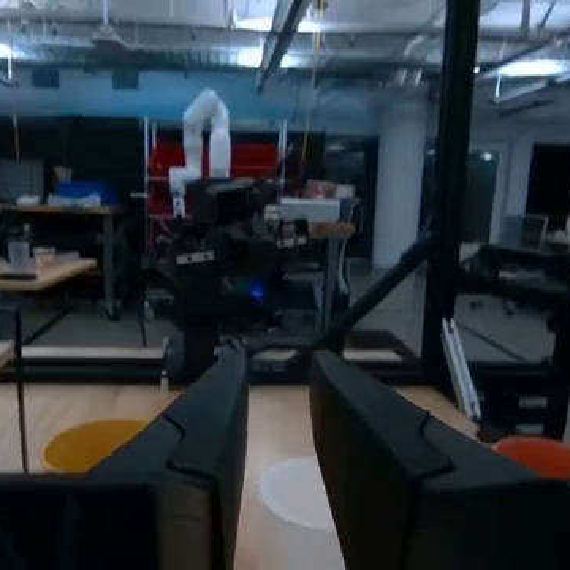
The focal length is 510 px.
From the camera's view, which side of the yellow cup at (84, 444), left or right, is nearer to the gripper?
Right
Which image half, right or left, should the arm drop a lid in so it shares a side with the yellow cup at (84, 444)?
Left
